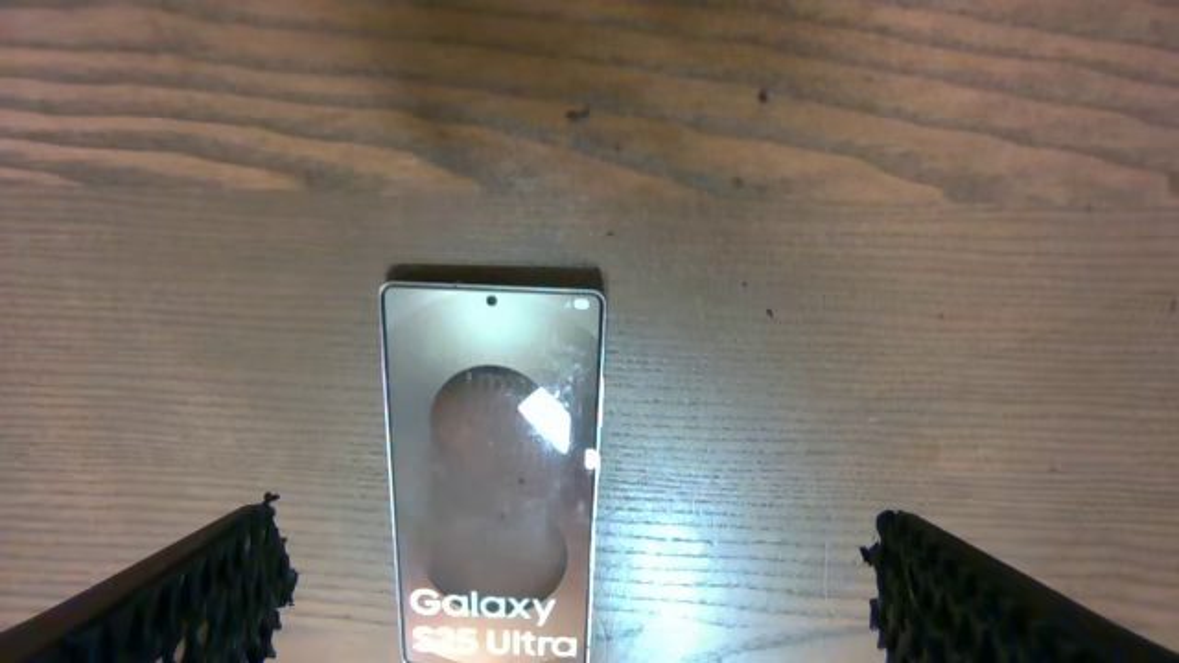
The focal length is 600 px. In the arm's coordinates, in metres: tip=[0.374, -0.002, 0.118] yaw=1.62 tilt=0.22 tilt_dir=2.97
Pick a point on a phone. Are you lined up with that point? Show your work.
Phone: pixel (492, 347)
Spot straight below the gripper: (575, 349)
Gap right in the image ≈ -0.029 m
Gap up in the image ≈ 0.001 m
Image right, in the arm's axes = (cos(yaw), sin(yaw)) = (cos(1.62), sin(1.62)) = (-0.049, 0.999)
Image up, in the arm's axes = (-sin(yaw), cos(yaw)) = (-0.999, -0.049)
Move = gap right * image right + gap up * image up = -0.029 * (-0.049, 0.999) + 0.001 * (-0.999, -0.049) = (0.000, -0.029) m
Target = tip + move = (0.374, -0.002) + (0.000, -0.029) = (0.374, -0.031) m
Length of the move = sqrt(0.000^2 + (-0.029)^2) = 0.029 m
Lined up (within 0.02 m)? 0.029 >= 0.02, so no
